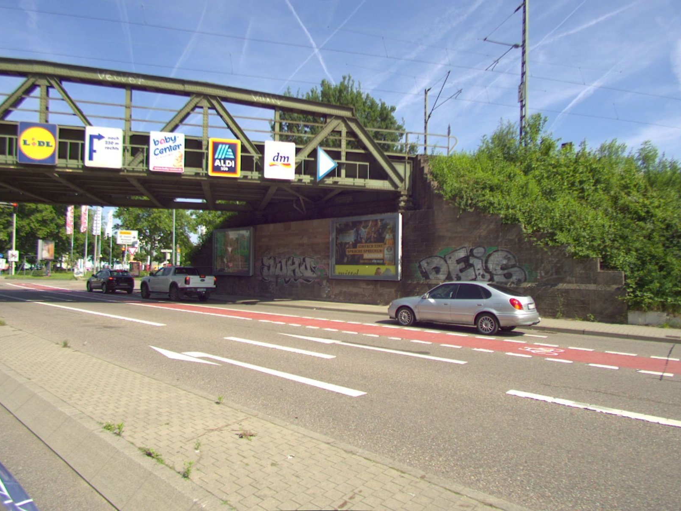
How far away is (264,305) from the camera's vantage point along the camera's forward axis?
20846mm

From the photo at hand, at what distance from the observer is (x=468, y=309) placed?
37.7 feet

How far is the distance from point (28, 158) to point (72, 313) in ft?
18.7

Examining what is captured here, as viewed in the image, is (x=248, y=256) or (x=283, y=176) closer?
(x=283, y=176)

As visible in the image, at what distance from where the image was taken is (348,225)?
19943 millimetres

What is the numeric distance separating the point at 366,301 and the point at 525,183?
8329 millimetres

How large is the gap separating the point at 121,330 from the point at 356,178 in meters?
12.4

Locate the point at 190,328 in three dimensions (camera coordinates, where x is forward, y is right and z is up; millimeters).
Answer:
(11832, -4218, -1982)

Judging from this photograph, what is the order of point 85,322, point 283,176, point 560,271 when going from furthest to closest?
1. point 283,176
2. point 560,271
3. point 85,322

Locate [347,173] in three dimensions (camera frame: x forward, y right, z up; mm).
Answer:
(19570, 322, 3661)

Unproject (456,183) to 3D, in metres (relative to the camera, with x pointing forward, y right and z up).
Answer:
(17.26, 4.64, 2.81)

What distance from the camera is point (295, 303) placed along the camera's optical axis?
2175 centimetres

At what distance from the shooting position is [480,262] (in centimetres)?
1624

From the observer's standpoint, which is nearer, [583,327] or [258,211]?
[583,327]

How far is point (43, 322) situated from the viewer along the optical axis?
1198 centimetres

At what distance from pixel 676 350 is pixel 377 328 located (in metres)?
7.08

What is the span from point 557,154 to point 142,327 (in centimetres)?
1809

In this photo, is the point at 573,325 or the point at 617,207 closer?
the point at 573,325

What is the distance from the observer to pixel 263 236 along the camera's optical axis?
24290 millimetres

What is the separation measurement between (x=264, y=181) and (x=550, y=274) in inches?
443

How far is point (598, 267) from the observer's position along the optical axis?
13807 mm

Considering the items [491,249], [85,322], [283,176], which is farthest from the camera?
[283,176]

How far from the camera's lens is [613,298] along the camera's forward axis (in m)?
13.5
